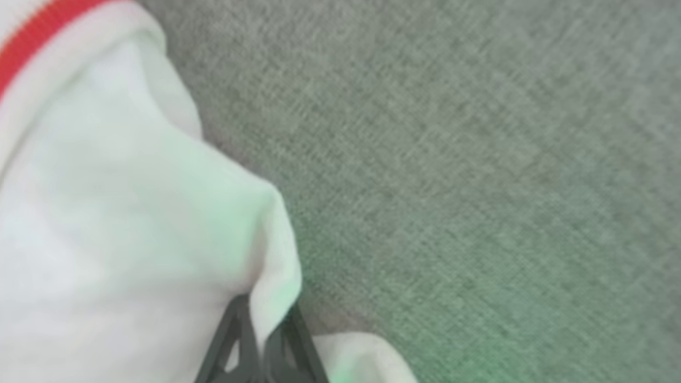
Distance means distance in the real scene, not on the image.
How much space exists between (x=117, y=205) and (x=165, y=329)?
25 millimetres

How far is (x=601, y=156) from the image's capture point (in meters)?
0.10

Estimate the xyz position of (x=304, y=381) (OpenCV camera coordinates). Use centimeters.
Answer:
(-0.5, 2.9, 7.3)

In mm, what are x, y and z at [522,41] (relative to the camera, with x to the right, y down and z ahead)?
(31, -26, 92)

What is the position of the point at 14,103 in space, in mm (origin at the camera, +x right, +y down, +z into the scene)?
(-54, -15, 72)

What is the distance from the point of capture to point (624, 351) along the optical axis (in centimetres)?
10.2

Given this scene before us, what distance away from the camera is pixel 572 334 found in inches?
3.91

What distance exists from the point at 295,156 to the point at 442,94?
2.8 cm

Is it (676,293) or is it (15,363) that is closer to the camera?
(15,363)

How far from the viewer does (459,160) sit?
9.2 centimetres

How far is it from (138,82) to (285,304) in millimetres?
45

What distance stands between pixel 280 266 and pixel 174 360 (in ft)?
0.09

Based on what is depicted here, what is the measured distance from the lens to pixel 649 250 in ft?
0.33

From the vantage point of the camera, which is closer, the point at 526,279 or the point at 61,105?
the point at 61,105

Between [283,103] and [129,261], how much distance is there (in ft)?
0.13

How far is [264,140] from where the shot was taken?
8.6 centimetres

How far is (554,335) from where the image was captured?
0.324 ft

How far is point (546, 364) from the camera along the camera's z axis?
0.326 feet

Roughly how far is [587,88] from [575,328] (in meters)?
0.04

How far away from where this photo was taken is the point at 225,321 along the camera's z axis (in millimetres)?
82
